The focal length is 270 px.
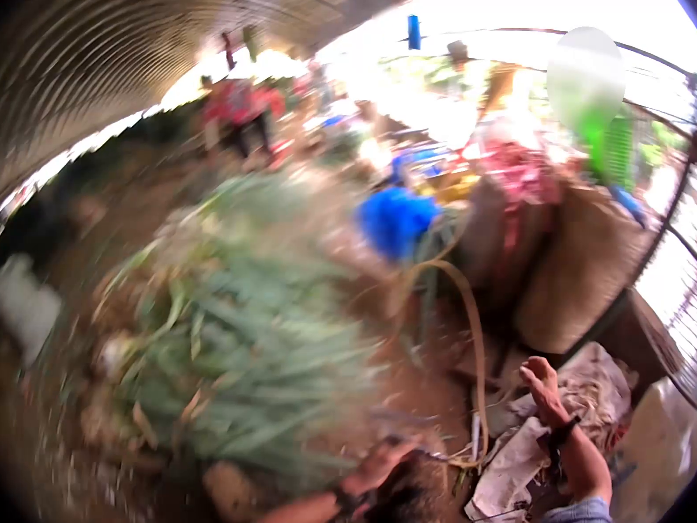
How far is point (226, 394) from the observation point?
0.517m

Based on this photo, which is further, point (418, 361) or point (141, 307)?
point (418, 361)

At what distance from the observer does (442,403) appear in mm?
841

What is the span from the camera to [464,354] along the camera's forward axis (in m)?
1.001

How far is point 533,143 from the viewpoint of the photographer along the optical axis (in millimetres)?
849

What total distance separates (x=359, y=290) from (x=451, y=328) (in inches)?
17.08

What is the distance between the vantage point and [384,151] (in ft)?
6.768

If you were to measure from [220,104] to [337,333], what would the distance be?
6.804 ft

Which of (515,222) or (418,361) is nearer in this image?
(515,222)

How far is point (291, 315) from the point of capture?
0.761 m

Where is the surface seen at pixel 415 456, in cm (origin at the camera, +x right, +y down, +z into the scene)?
(12.3, 36.1, 39.3)

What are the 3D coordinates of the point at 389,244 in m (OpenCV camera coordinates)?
(0.157, -0.065, 1.037)

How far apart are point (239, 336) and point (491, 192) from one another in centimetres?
92.3

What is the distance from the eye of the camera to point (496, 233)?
863 millimetres

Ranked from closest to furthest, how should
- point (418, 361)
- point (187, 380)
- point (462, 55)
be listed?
point (187, 380) → point (418, 361) → point (462, 55)

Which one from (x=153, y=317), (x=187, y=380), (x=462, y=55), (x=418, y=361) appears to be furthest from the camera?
(x=462, y=55)

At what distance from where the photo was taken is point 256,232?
1.272 metres

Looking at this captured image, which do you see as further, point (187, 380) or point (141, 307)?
point (141, 307)

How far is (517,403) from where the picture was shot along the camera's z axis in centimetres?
70.8

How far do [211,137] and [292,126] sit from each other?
1.831 m

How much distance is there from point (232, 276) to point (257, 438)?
1.697ft

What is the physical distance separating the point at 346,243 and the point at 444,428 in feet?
2.749

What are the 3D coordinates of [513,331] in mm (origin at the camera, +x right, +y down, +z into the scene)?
(620, 270, 858)
